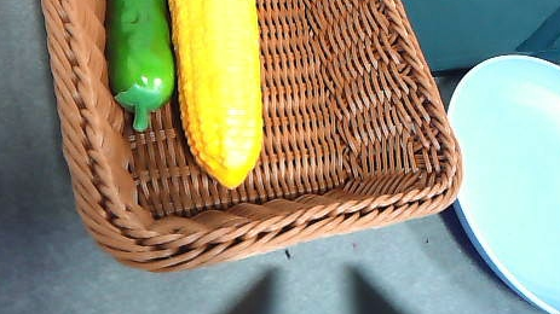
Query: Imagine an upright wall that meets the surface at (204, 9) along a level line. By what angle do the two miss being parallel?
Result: 61 degrees
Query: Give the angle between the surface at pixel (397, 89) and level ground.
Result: 55 degrees
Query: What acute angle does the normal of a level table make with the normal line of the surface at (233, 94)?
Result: 9 degrees
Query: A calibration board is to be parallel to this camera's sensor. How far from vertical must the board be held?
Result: 59 degrees
